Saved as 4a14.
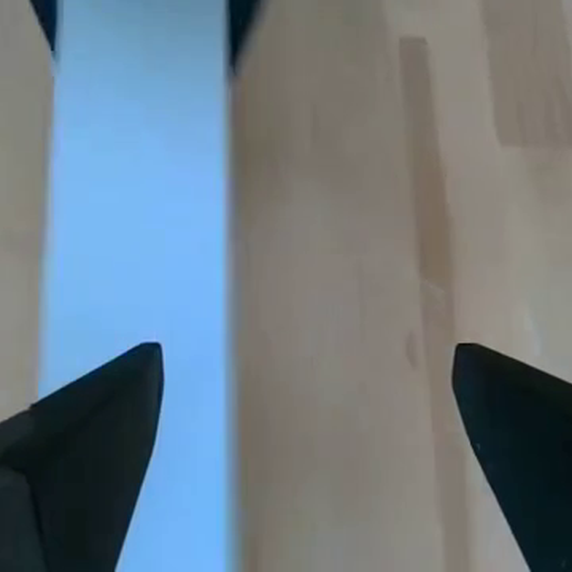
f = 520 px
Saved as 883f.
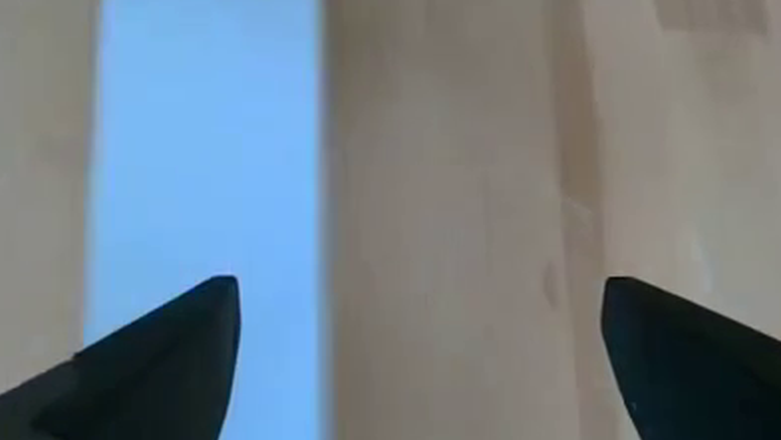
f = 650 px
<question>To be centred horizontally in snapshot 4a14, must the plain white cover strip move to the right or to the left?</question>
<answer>right</answer>
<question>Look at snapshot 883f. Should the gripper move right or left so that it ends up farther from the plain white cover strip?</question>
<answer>right</answer>
